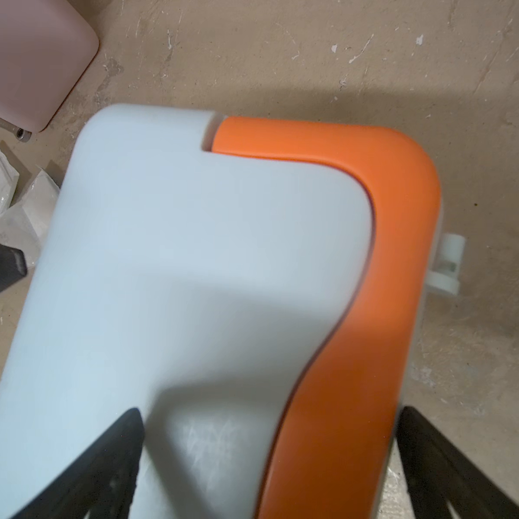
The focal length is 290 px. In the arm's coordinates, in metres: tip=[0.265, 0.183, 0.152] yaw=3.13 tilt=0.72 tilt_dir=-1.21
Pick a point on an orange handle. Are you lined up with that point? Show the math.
Orange handle: at (390, 270)
Going straight down, the gripper lands at: (269, 424)
Error right in the picture ≈ 0.038 m
Error up in the picture ≈ 0.044 m
Picture right, in the arm's axes = (cos(yaw), sin(yaw)) = (cos(3.13), sin(3.13)) = (-1.000, 0.012)
Picture up, in the arm's axes = (-sin(yaw), cos(yaw)) = (-0.012, -1.000)
Move = error right × picture right + error up × picture up = 0.038 × (-1.000, 0.012) + 0.044 × (-0.012, -1.000) = (-0.039, -0.044) m
Target = tip + move = (0.265, 0.183) + (-0.039, -0.044) = (0.226, 0.139) m
Distance to move = √((-0.039)² + (-0.044)²) = 0.059 m
Lined up (within 0.02 m)? 0.059 ≥ 0.02, so no
